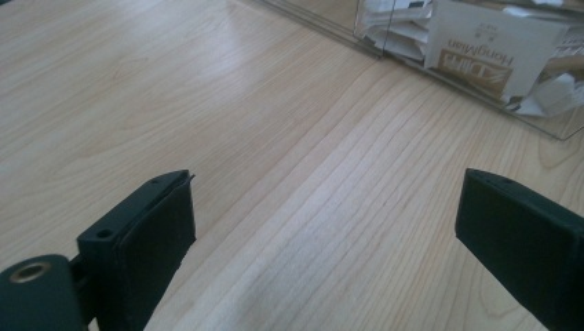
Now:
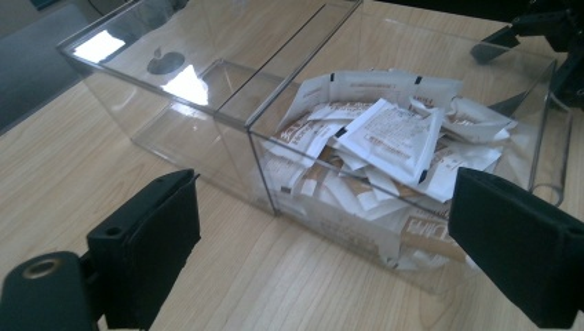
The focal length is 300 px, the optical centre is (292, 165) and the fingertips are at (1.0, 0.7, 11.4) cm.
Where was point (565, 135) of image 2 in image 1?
out of view
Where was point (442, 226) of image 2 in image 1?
out of view
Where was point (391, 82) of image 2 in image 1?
out of view
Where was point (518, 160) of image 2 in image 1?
out of view
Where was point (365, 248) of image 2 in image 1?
[488, 82]
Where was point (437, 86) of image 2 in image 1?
out of view
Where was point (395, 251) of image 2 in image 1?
[530, 82]
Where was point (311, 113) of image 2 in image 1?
out of view
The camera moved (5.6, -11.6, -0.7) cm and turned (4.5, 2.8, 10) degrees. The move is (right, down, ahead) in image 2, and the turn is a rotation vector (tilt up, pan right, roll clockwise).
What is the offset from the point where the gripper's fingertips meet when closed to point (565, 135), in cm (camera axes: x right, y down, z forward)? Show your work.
Same point in image 1: out of view, so can't triangulate
Estimated depth ~ 16.2 cm
Right of the camera ~ 14.9 cm
Down from the camera ~ -1.6 cm
Offset = (right, down, depth) - fingertips = (14.9, -1.6, 16.2) - (1.0, 0.7, 11.4) = (13.9, -2.3, 4.8) cm
Between the fingers? no
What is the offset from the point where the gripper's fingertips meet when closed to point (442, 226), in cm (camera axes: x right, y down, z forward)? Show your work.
Same point in image 1: out of view, so can't triangulate
Estimated depth ~ 16.8 cm
Right of the camera = (x - centre x) * depth / focal length = (442 - 292) * 16.8 / 300 = 8.4 cm
Down from the camera = (y - centre y) * depth / focal length = (226 - 165) * 16.8 / 300 = 3.4 cm
Offset = (right, down, depth) - fingertips = (8.4, 3.4, 16.8) - (1.0, 0.7, 11.4) = (7.4, 2.7, 5.4) cm
Between the fingers? no
